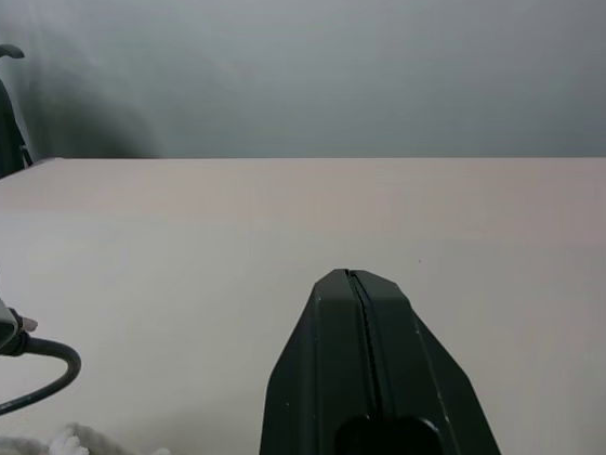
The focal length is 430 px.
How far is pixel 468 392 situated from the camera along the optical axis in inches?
2.47

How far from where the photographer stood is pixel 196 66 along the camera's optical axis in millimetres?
878

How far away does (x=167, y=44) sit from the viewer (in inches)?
34.43

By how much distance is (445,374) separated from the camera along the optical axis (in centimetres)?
6.4

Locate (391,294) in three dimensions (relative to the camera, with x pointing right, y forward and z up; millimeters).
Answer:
(16, 79, -12)

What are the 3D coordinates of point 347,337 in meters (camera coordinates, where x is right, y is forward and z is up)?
(0.007, 0.067, -0.017)

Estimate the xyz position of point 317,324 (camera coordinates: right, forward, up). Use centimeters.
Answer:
(0.2, 7.0, -1.6)

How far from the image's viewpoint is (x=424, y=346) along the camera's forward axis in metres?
0.068

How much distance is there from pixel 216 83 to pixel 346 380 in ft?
2.951

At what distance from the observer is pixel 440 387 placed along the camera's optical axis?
0.204ft

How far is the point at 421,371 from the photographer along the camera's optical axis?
64 millimetres

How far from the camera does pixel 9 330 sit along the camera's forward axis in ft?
0.500

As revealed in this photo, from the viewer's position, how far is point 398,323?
7.1 cm
